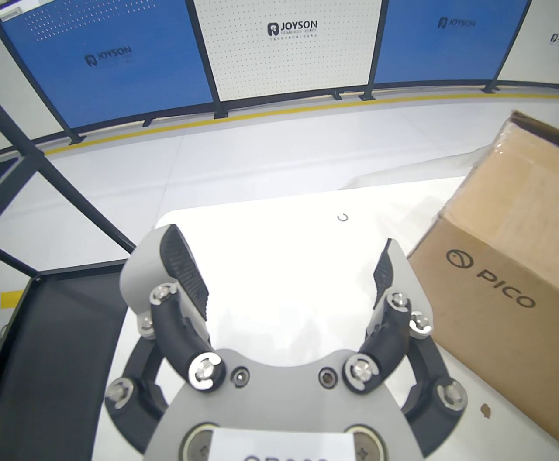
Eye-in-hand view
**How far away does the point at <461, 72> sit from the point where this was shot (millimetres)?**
1937 mm.

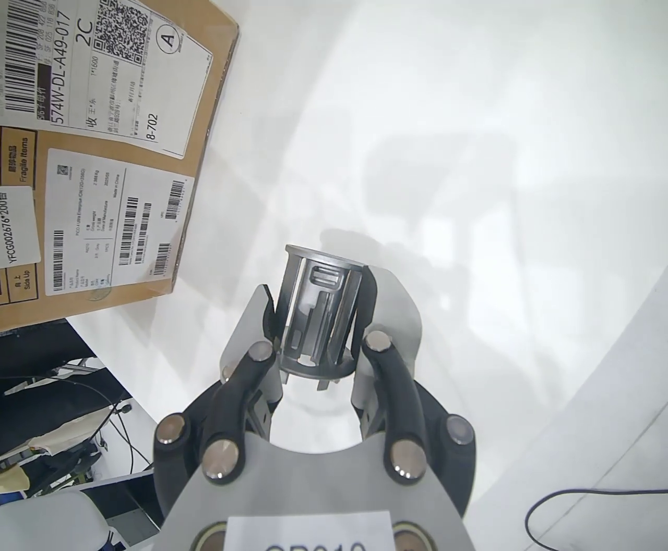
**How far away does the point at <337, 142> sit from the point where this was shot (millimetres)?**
162 mm.

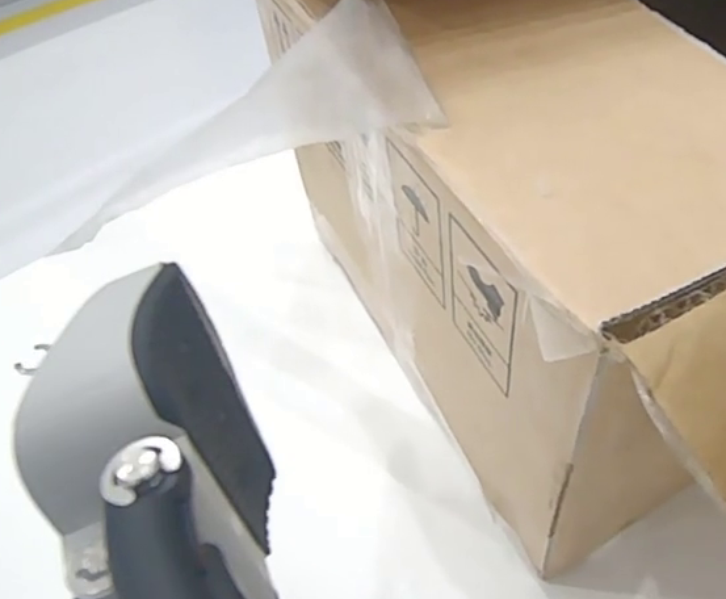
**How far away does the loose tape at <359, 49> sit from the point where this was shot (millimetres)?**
193 mm.

